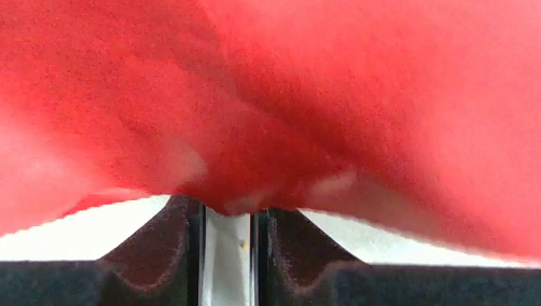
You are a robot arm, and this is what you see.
Depth reading at point 36,74, in mm?
=> 123
How far from the camera would you say point 241,267 is, in mm?
=> 132
Taking depth into account, what's the distance between point 257,49 and point 462,194, in mm?
=> 68
From the camera, how far is point 481,85, in mm?
=> 120
Point 245,30 is how far from the camera, in mm?
=> 121
Using depth, how far is point 245,30 from point 70,134, in mm?
=> 58
Work out how far point 257,49 is from the camera's viewpoint. I need it in mm.
=> 122
the depth at point 70,134, in mm?
=> 129
